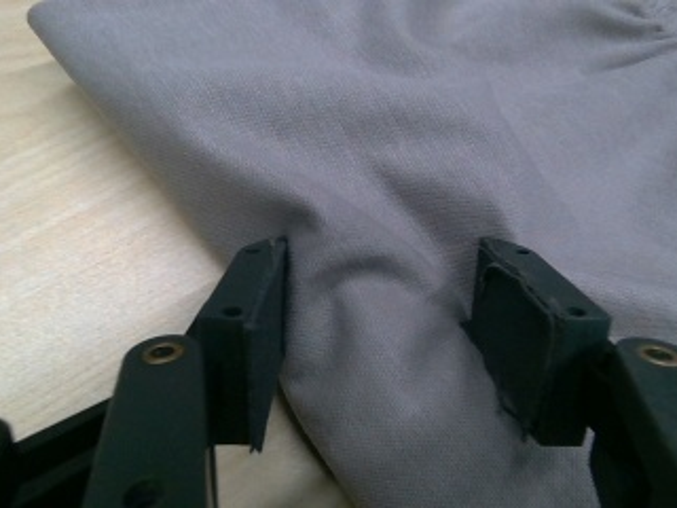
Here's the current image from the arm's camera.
<question>How far off is the point at <661, 111> from whoever took this picture in mm?</question>
<answer>149 mm</answer>
<question>Checking: how far is the point at <559, 153> from my camera right now in mm?</question>
<answer>128 mm</answer>
<question>How far from the camera would you say the point at <354, 151> is in mm?</question>
<answer>104 mm</answer>
<question>I'd like the distance from the camera to the point at <350, 214>. Use mm.</question>
<answer>99 mm</answer>
<question>Please tell me the depth of the point at <278, 138> as seen from the camera. Use mm.</question>
<answer>100 mm</answer>
<question>Looking at this photo, what's the depth of the point at <455, 449> in mm?</question>
<answer>85 mm</answer>
<question>i need the depth for the point at <348, 121>
Use mm.</question>
<answer>103 mm</answer>
